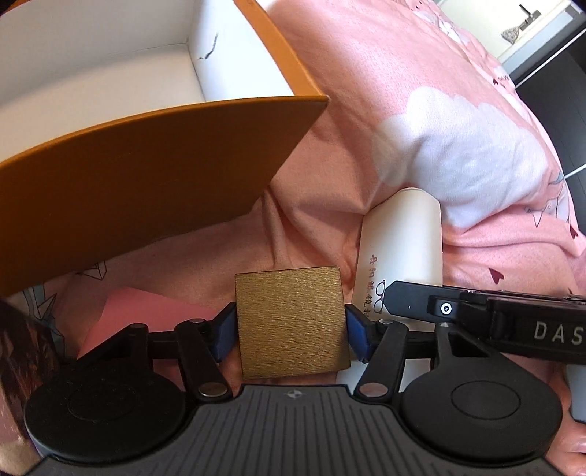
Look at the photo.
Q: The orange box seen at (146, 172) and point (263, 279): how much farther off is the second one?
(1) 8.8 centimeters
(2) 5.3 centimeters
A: 2
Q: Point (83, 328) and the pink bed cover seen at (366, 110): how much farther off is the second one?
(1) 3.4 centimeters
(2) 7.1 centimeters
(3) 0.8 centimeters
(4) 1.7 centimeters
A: 1
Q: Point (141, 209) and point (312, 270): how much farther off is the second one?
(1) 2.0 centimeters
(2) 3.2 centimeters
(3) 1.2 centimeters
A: 2
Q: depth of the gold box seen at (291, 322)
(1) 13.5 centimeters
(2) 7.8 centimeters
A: 1
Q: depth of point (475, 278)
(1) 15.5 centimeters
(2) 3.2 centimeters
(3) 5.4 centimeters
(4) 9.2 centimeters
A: 1
